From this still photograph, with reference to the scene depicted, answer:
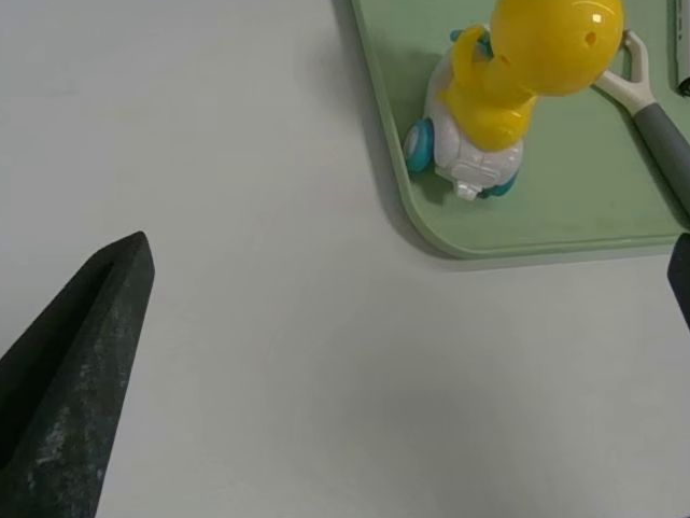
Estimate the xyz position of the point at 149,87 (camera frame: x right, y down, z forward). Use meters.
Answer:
(-0.089, -0.078, 0.318)

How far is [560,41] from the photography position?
0.272 m

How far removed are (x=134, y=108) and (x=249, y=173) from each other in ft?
0.191

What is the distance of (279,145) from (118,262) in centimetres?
22.7

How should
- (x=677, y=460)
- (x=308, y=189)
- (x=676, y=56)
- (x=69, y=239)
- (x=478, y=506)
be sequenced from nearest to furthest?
(x=69, y=239), (x=478, y=506), (x=308, y=189), (x=677, y=460), (x=676, y=56)

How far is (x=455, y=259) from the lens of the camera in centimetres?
34.7

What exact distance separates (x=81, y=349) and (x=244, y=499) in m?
0.195

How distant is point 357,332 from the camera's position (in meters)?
0.312

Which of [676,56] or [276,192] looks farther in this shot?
[676,56]

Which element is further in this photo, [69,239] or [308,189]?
[308,189]

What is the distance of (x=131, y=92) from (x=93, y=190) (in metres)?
0.053

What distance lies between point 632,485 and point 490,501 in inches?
3.29

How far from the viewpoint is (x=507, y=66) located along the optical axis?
29.2cm

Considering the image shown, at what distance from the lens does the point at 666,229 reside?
41.0 centimetres

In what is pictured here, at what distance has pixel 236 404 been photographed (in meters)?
0.281

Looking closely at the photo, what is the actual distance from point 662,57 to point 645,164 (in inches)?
3.91

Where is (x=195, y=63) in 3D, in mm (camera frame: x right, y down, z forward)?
(-71, -93, 332)

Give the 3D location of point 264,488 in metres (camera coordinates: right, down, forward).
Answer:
(-0.032, 0.091, 0.272)

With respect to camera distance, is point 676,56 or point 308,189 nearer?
point 308,189

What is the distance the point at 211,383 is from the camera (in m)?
0.280

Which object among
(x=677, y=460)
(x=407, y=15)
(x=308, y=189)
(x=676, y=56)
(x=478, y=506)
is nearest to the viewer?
(x=478, y=506)

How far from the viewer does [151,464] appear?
26.0cm

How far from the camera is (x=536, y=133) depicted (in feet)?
1.306
